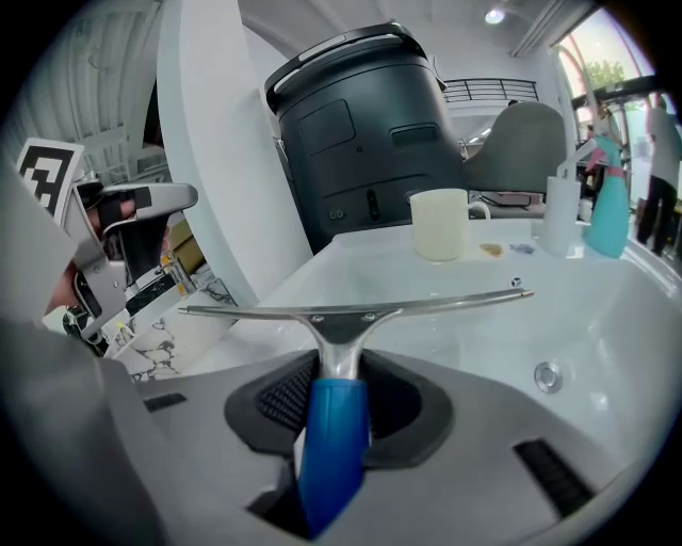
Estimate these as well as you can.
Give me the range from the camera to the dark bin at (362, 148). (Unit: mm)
351 millimeters.
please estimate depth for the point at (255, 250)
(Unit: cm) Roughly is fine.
34 centimeters.
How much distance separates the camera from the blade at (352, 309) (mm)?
117 millimeters.
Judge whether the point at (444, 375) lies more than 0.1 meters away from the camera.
No.
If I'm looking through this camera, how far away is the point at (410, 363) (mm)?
78 millimeters.
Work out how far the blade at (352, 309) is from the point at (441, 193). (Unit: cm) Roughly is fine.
23 centimeters.
